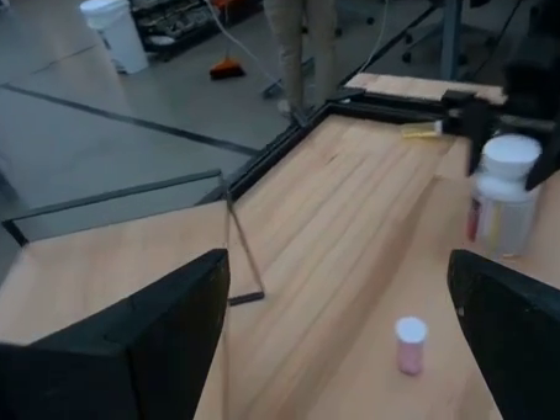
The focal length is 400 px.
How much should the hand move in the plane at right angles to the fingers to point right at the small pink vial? 7.7 cm to the right / 16.3 cm down
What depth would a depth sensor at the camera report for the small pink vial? About 34.1 cm
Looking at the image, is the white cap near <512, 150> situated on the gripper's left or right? Right
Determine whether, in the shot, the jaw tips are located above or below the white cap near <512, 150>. Below
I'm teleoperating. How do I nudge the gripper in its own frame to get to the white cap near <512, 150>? 19.1 cm to the right / 3.1 cm down / 29.2 cm forward
